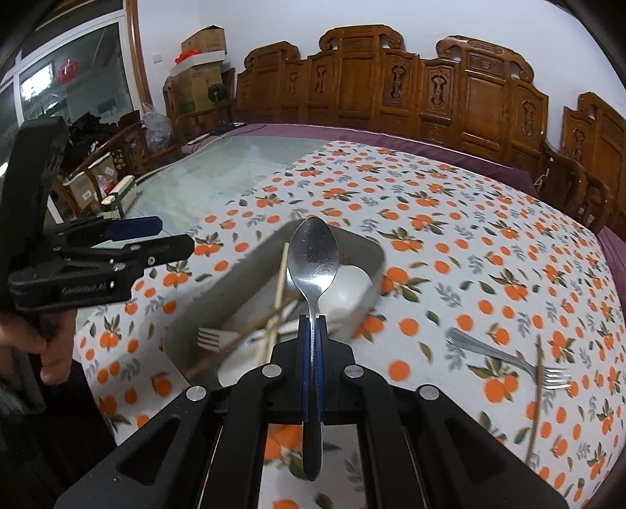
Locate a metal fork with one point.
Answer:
(509,360)

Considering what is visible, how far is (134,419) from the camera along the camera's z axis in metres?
0.16

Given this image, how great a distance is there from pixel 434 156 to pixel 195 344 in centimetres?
105.5

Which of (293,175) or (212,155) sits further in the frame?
(212,155)

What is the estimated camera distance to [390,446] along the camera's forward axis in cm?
4.6

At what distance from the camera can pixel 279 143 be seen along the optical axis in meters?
0.70

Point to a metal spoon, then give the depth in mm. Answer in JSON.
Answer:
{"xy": [313, 255], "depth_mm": 136}

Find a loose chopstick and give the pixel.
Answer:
(538, 400)

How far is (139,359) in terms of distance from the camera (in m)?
0.21

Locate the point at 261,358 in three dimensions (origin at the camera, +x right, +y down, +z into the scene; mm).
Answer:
(-44, 83, 201)

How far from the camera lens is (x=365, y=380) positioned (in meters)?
0.07

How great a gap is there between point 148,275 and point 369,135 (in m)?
1.14

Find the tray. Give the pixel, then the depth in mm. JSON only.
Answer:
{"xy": [219, 290], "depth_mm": 222}

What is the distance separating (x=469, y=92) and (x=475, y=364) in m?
1.24

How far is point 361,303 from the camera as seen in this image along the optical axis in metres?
0.20

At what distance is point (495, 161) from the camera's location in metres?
0.82

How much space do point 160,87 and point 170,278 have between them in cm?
217.5

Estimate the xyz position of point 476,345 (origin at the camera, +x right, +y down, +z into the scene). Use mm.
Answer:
(169, 83, 194)

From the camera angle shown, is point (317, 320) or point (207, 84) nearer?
point (317, 320)

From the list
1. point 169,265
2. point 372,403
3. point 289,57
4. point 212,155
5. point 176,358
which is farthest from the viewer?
point 289,57

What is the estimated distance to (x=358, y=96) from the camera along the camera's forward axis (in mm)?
1089
